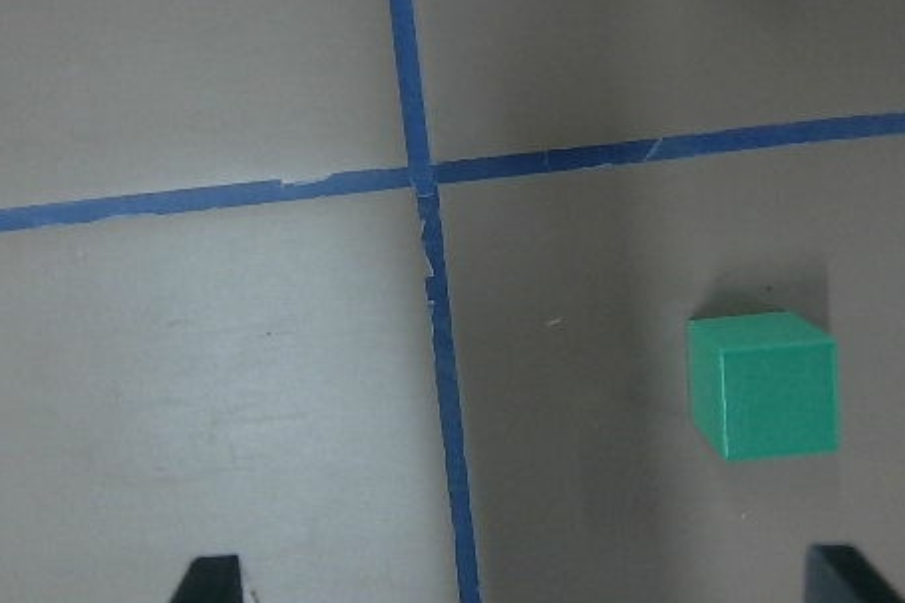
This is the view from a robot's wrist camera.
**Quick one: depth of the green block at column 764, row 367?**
37.8 cm

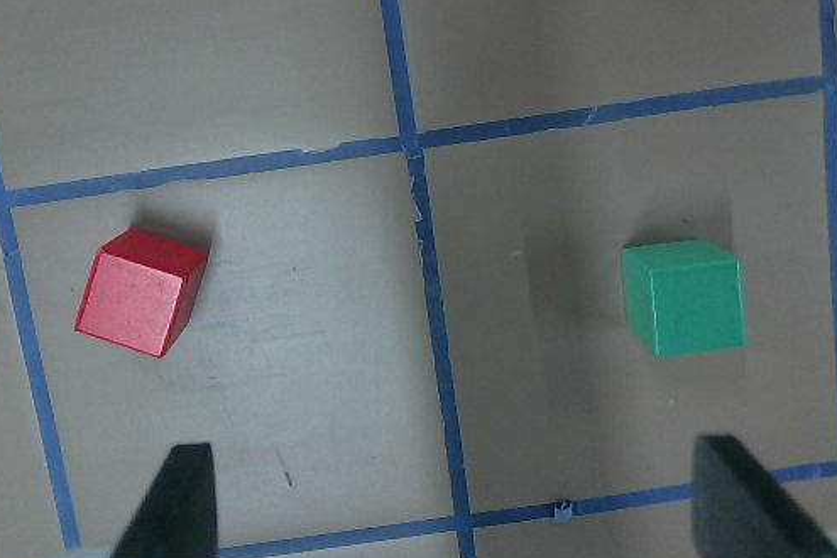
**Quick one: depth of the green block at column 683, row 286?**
41.3 cm

